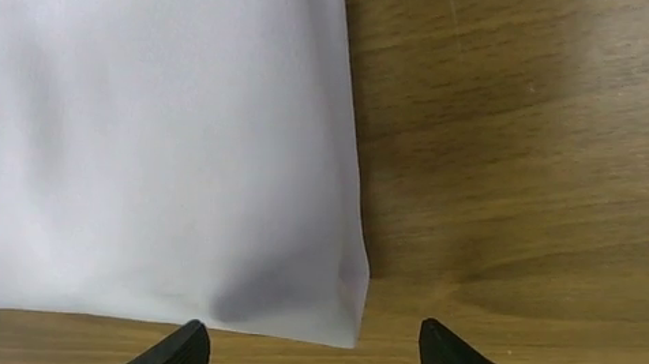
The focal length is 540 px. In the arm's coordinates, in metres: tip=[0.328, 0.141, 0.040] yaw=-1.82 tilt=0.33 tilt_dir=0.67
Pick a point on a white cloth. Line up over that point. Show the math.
White cloth: at (124, 141)
Going straight down, the gripper lands at: (312, 325)
Offset right in the picture ≈ -0.049 m
Offset up in the picture ≈ 0.050 m
Picture right, in the arm's axes = (cos(yaw), sin(yaw)) = (cos(-1.82), sin(-1.82)) = (-0.247, -0.969)
Picture up, in the arm's axes = (-sin(yaw), cos(yaw)) = (0.969, -0.247)
Move = offset right × picture right + offset up × picture up = -0.049 × (-0.247, -0.969) + 0.050 × (0.969, -0.247) = (0.061, 0.035) m
Goal = tip + move = (0.328, 0.141) + (0.061, 0.035) = (0.389, 0.176) m
Distance to move = √(0.061² + 0.035²) = 0.070 m
Lined up to begin with (within 0.02 m)? 0.070 ≥ 0.02, so no
